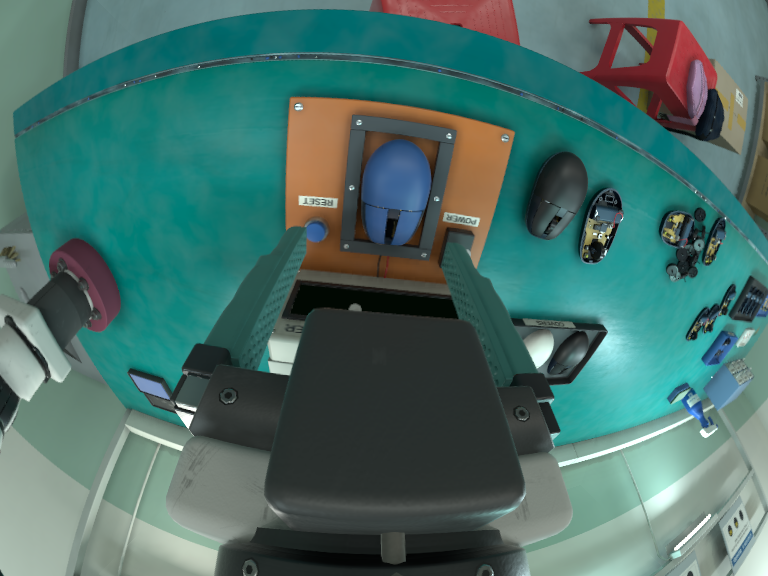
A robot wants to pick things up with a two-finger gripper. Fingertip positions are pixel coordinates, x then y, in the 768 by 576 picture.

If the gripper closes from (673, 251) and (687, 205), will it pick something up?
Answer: Yes

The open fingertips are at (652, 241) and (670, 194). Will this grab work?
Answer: No

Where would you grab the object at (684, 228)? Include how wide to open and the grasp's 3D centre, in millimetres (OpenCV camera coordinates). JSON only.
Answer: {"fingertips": [[665, 250], [680, 202]], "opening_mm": 86, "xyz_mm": [459, -97, 292]}

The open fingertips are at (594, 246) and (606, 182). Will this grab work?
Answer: No

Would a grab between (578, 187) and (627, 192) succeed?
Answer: No

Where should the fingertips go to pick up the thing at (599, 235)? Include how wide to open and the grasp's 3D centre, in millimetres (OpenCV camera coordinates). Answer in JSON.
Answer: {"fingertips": [[576, 222], [620, 229]], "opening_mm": 85, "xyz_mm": [278, -80, 298]}

